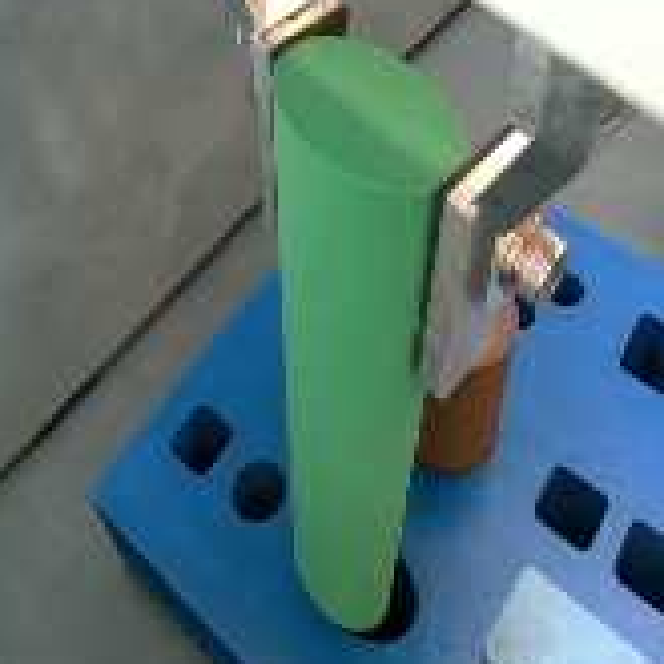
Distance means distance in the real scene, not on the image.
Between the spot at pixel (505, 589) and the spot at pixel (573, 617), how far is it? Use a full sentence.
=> The actual distance between the spot at pixel (573, 617) and the spot at pixel (505, 589) is close to 59 mm.
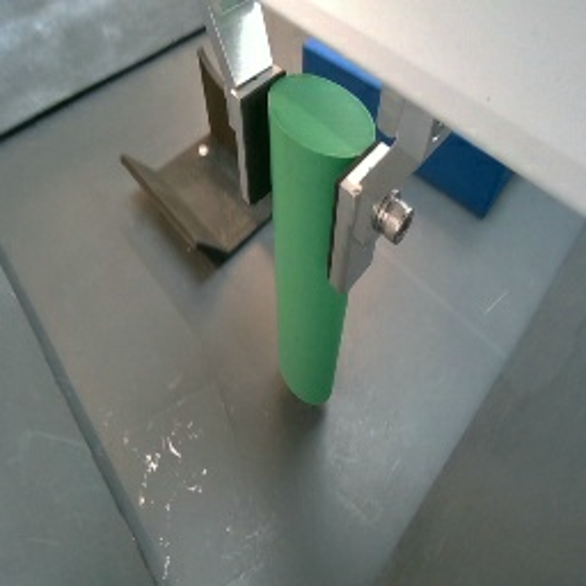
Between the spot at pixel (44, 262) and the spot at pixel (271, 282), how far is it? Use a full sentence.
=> The actual distance between the spot at pixel (271, 282) and the spot at pixel (44, 262) is close to 208 mm.
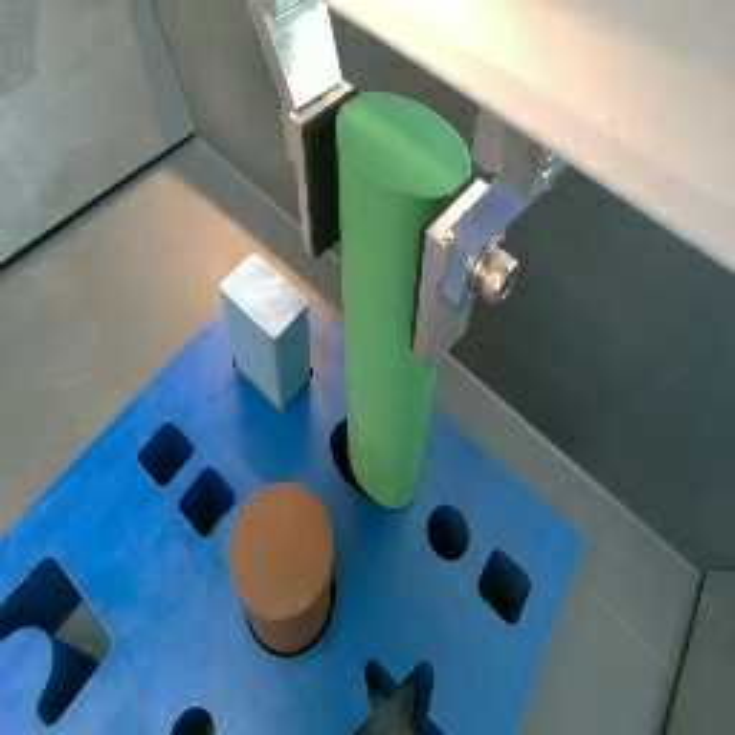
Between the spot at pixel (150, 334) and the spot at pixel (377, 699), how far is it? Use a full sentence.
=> The actual distance between the spot at pixel (377, 699) and the spot at pixel (150, 334) is close to 244 mm.
